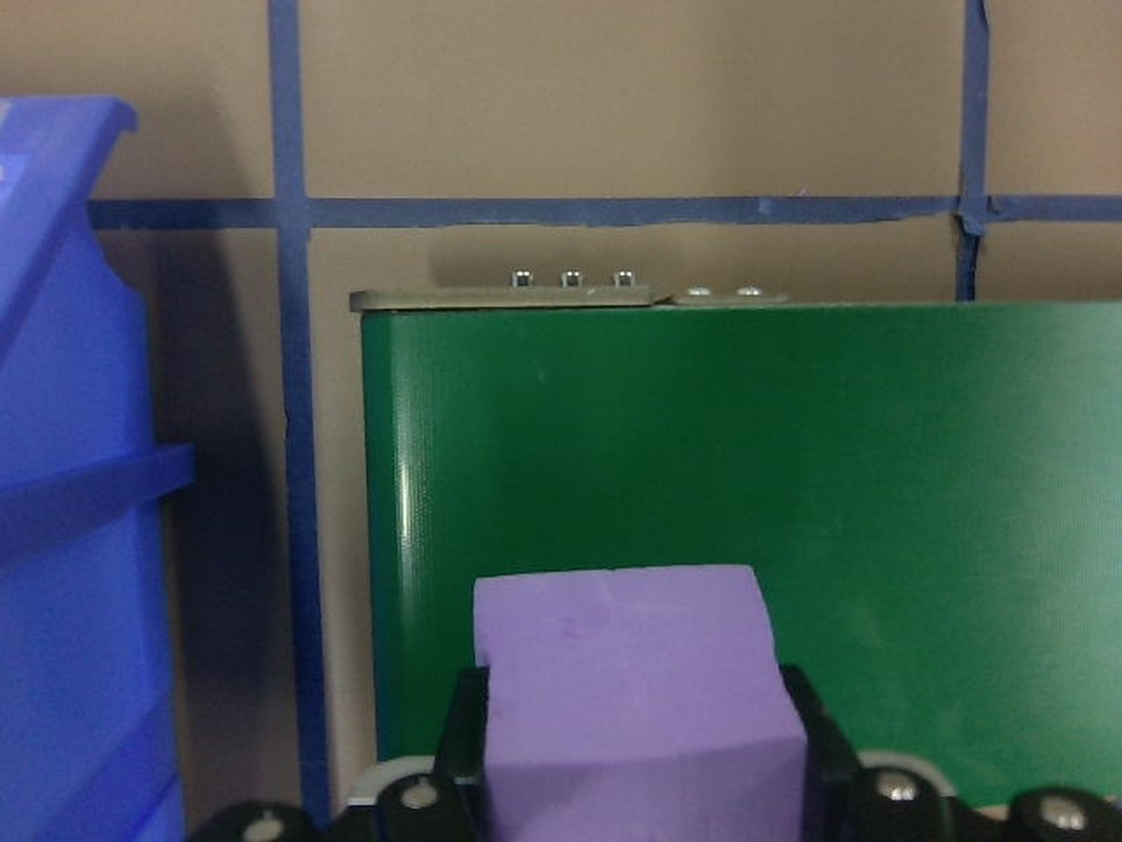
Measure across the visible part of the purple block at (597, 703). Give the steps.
Actual size: about 4.9 cm
Endpoints: (489, 703), (789, 703)
Apparent size = 789 - 489 = 300 px
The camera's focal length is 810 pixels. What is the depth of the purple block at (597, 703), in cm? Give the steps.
Depth = focal length * actual size / apparent size = 810 * 4.9 / 300 = 13.2 cm
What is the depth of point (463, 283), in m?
0.281
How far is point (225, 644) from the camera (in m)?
0.284
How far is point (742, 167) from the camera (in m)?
0.285
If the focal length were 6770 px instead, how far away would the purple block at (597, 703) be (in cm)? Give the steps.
Depth = focal length * actual size / apparent size = 6770 * 4.9 / 300 = 110.6 cm
